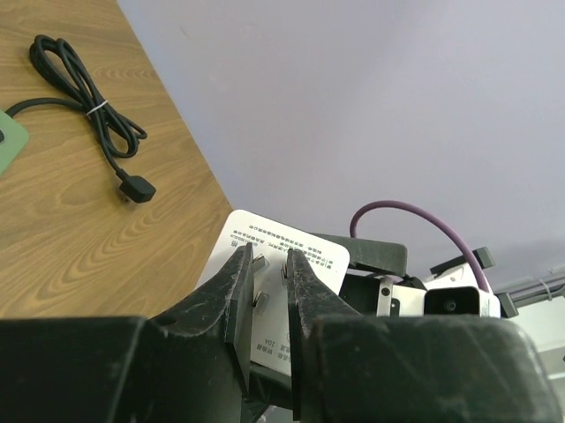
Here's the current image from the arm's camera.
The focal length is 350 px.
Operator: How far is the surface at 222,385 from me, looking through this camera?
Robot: I'd say 2.7 in.
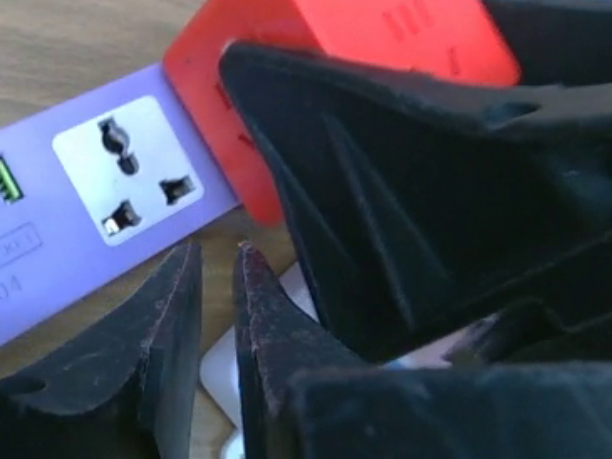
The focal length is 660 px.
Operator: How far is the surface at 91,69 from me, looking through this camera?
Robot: I'd say 8.1 in.
